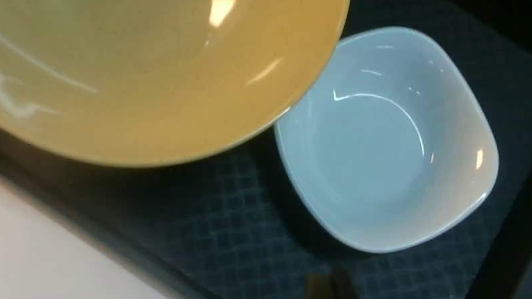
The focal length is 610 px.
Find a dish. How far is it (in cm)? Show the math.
Pixel: (389, 150)
Edges: (299, 194), (470, 88)
Apparent span = sqrt((470 - 299)**2 + (194 - 88)**2) = 201 px
Actual span ~ 13.0 cm
Depth = focal length * actual span / apparent span = 610 * 13.0 / 201 = 39.5 cm
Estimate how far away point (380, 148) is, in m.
0.392
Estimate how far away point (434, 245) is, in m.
0.383
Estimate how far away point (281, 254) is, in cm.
36.7
